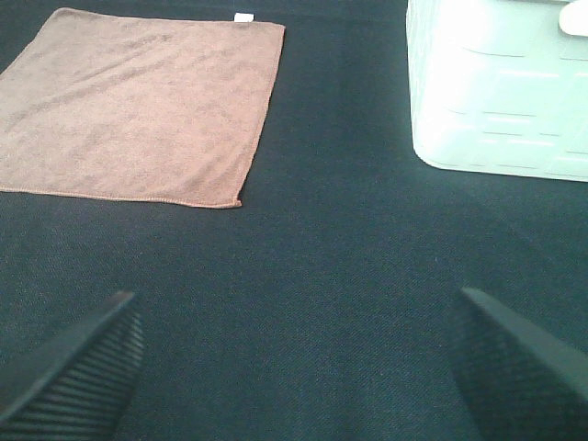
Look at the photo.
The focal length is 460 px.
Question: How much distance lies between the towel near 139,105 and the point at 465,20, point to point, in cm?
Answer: Best guess: 35.2 cm.

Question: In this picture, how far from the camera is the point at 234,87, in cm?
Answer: About 54.4 cm.

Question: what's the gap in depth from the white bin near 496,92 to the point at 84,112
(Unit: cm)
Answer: 13.5 cm more distance.

